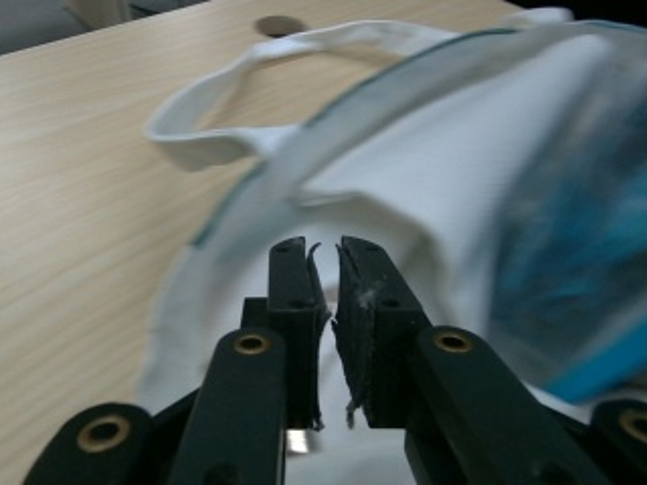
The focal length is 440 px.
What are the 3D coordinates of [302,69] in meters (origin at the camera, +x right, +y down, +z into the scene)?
(-0.018, -0.140, 0.355)

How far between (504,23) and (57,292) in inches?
18.65

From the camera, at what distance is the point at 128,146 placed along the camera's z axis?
10.76 inches

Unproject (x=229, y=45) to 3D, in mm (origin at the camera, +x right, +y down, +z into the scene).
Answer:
(-82, -170, 372)

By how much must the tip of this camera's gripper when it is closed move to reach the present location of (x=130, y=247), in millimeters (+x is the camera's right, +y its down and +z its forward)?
(-102, -5, 109)

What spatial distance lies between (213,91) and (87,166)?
10.3cm

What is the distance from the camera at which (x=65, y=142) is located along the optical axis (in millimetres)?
268

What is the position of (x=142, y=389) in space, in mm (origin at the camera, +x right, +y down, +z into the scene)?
(-74, 60, 173)

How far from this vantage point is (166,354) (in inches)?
7.10

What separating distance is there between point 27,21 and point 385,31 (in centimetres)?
197.4

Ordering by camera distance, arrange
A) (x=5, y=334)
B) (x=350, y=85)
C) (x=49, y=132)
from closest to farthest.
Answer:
(x=5, y=334) → (x=49, y=132) → (x=350, y=85)

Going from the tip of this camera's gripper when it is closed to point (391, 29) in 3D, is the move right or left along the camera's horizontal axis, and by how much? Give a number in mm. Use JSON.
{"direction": "right", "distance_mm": 58}

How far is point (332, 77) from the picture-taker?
0.353 metres

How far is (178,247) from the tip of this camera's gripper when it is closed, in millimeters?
137

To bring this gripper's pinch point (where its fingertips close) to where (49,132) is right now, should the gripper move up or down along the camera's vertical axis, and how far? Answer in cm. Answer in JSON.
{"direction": "up", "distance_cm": 8.0}

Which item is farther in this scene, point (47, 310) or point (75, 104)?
point (75, 104)

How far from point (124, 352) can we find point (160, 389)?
27 mm

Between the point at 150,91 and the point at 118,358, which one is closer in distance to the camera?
the point at 118,358

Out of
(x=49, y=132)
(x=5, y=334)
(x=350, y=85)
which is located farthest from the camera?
(x=350, y=85)

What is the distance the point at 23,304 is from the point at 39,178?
88 mm

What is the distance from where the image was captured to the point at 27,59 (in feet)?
1.066

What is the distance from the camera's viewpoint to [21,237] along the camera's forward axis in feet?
0.711

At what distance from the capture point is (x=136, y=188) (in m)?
0.251

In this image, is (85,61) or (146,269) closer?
(146,269)

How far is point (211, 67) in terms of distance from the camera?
1.138 ft

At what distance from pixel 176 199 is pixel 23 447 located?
14.2 cm

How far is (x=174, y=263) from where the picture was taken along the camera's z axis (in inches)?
8.67
